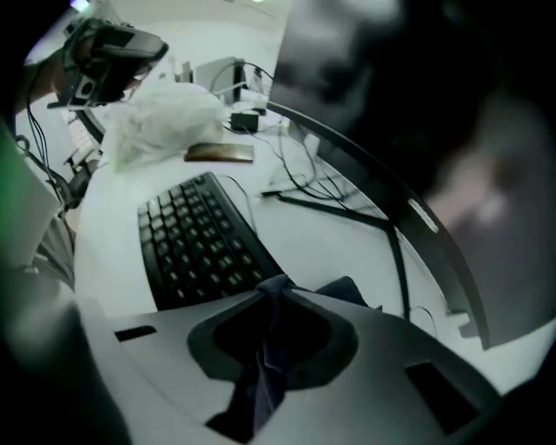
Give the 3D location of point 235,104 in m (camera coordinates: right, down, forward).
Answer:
(-0.198, -0.568, 0.478)

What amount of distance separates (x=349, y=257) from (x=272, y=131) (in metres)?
0.424

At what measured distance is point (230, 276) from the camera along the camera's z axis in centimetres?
12.4

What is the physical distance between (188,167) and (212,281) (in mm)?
236

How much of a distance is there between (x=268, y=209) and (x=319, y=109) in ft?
0.553

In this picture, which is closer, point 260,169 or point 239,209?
point 239,209

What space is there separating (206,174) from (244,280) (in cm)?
17.7

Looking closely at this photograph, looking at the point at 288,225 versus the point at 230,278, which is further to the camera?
the point at 288,225

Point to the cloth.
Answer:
(265, 366)

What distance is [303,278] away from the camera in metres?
0.160

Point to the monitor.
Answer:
(417, 96)

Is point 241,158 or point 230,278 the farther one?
point 241,158

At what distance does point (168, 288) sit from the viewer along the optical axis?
4.09 inches

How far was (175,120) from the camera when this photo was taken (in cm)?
18.9

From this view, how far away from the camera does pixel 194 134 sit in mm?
240

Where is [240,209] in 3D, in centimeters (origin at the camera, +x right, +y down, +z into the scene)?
(-5.8, -2.4, 19.8)

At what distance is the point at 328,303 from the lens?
0.234 feet

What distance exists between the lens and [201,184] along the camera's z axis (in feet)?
0.590

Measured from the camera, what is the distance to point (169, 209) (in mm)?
148
